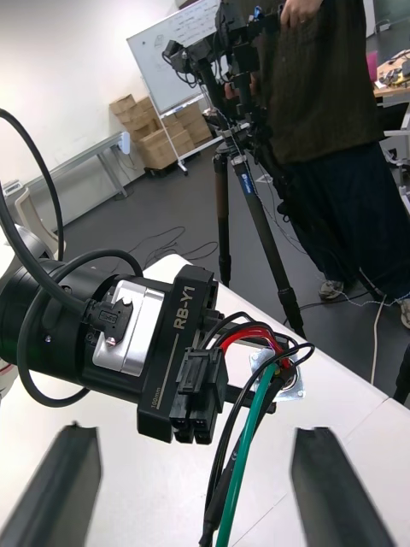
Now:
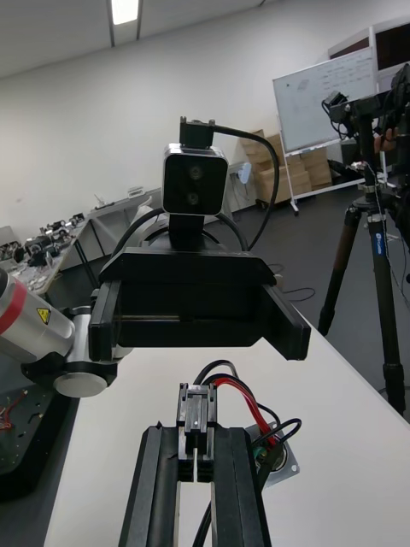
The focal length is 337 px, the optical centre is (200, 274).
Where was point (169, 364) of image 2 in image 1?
hidden
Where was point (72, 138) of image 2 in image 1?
out of view
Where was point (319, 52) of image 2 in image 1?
[167, 3]
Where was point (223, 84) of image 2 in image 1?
[75, 50]
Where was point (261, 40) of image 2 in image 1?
out of view
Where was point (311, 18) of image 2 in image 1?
out of view
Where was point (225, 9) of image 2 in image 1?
out of view
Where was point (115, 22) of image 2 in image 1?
out of view
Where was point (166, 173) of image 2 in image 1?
moved
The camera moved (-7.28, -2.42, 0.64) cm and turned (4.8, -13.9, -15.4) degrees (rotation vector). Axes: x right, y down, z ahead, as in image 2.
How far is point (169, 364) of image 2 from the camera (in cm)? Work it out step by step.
Match in image 1: hidden, so can't triangulate
Depth ≈ 103.5 cm
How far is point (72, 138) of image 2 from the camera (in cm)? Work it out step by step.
Match in image 1: out of view, so can't triangulate
Depth ≈ 461.7 cm
